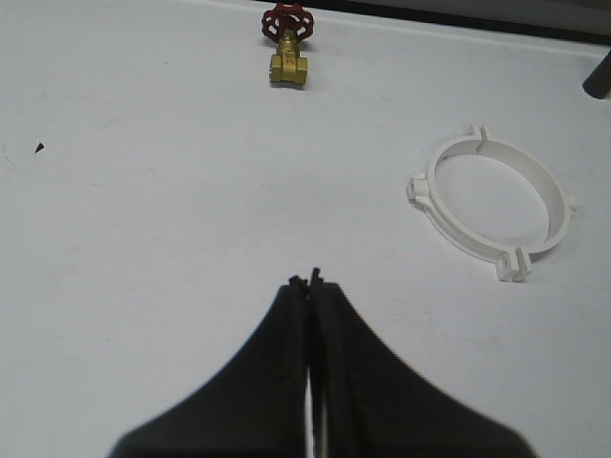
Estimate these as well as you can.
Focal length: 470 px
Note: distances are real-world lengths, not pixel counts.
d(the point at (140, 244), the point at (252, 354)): 27.7 cm
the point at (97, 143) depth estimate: 38.2 cm
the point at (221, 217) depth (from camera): 36.4 cm
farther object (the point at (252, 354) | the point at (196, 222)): the point at (196, 222)
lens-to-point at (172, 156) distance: 38.8 cm
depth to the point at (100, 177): 36.5 cm
